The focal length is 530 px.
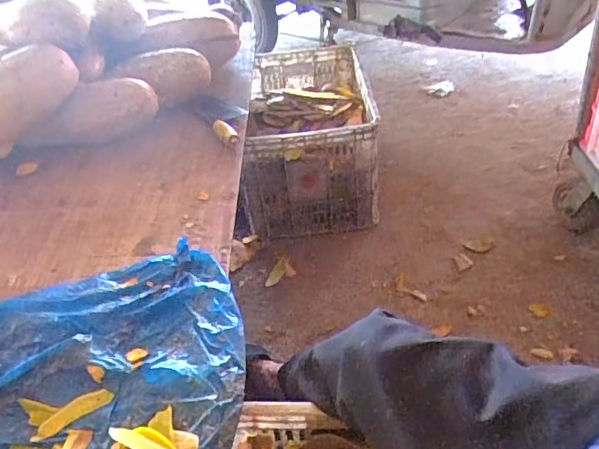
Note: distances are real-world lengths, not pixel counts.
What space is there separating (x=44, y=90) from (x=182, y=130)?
0.860ft

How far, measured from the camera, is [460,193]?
1451 millimetres

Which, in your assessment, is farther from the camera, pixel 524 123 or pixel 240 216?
pixel 524 123

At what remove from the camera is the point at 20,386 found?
620 millimetres

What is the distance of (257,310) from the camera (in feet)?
3.851

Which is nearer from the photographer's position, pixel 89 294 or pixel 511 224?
pixel 89 294

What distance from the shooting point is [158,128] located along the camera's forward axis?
41.66 inches

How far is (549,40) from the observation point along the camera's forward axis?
1.687 meters

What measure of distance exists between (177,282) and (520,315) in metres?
0.740

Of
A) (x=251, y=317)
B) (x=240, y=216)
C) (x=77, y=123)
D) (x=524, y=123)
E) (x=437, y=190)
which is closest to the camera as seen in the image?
(x=77, y=123)

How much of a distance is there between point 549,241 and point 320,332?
0.581 meters

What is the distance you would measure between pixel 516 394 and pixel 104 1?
132.3 centimetres

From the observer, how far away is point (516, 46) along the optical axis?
166.3 cm

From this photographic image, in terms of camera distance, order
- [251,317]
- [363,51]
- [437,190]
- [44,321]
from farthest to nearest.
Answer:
[363,51], [437,190], [251,317], [44,321]

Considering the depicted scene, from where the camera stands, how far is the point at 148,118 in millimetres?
1055

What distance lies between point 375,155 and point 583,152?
0.454m

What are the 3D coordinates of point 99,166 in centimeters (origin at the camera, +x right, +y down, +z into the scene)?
(-39.0, -11.4, 103.7)

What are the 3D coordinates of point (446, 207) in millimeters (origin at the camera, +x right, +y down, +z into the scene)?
(387, -44, 1400)

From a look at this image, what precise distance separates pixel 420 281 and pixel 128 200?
0.673 m

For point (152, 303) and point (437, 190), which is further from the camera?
point (437, 190)

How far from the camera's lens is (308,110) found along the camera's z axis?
1315 millimetres

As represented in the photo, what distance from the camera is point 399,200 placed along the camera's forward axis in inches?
54.42

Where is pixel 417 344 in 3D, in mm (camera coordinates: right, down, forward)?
(120, 122, 544)
